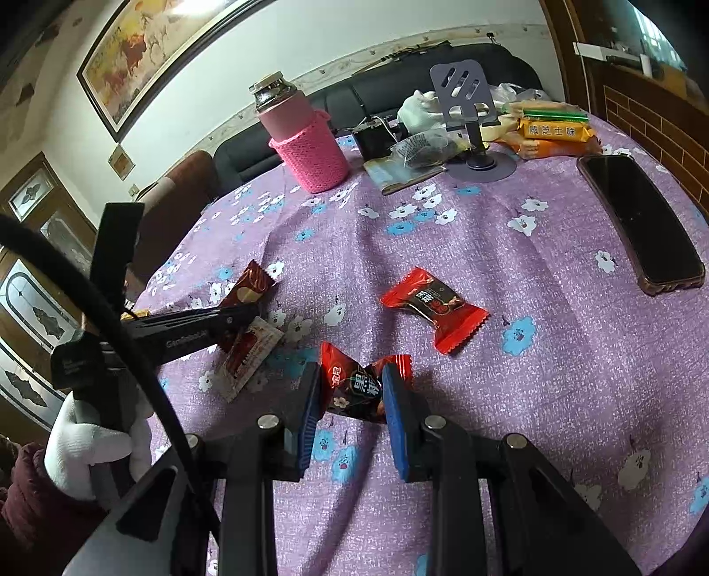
<question>Is the grey phone stand at 470,111 farther from the camera than the spot at 415,88, or is it the other way around?
[a] the grey phone stand at 470,111
[b] the spot at 415,88</question>
<answer>[b]</answer>
<question>How far into the scene is the spot at 404,530, counting from the camera?
[a] 94mm
[b] 154mm
[c] 250mm
[d] 407mm</question>
<answer>[a]</answer>
<question>Which one is deeper in the image, the pink knitted sleeve at 306,146 or the spot at 272,402?
[a] the spot at 272,402
[b] the pink knitted sleeve at 306,146</question>
<answer>[b]</answer>
<question>Please tell me the depth of the spot at 379,403 as seen from the camera.
[a] 78mm
[b] 112mm</question>
<answer>[b]</answer>
<question>The spot at 344,248 — depth?
[a] 27mm
[b] 240mm
[c] 115mm
[d] 56mm</question>
<answer>[b]</answer>
<question>Which is farther away in this picture, the spot at 144,271 or the spot at 358,451?
[a] the spot at 144,271
[b] the spot at 358,451</question>
<answer>[a]</answer>
